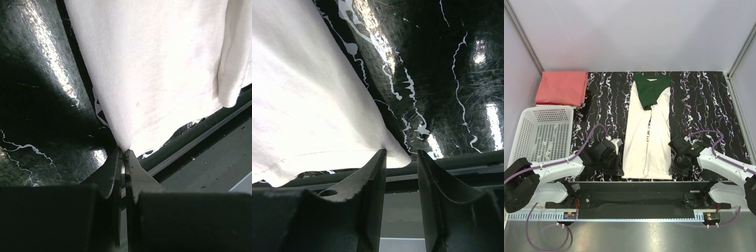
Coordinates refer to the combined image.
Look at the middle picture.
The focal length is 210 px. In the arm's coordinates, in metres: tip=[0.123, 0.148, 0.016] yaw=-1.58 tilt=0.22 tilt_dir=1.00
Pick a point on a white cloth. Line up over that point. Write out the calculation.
White cloth: at (291, 105)
Going straight down, the gripper lands at: (403, 146)
Gap right in the image ~ -0.077 m
Gap up in the image ~ 0.031 m
Image right, in the arm's axes = (cos(yaw), sin(yaw)) = (cos(-1.58), sin(-1.58)) = (-0.009, -1.000)
Image up, in the arm's axes = (-sin(yaw), cos(yaw)) = (1.000, -0.009)
Move = gap right * image right + gap up * image up = -0.077 * (-0.009, -1.000) + 0.031 * (1.000, -0.009) = (0.032, 0.077) m
Goal = tip + move = (0.123, 0.148) + (0.032, 0.077) = (0.155, 0.225) m
Distance to move = sqrt(0.032**2 + 0.077**2) = 0.083 m
Lined up before the move (within 0.02 m)? 0.083 >= 0.02, so no
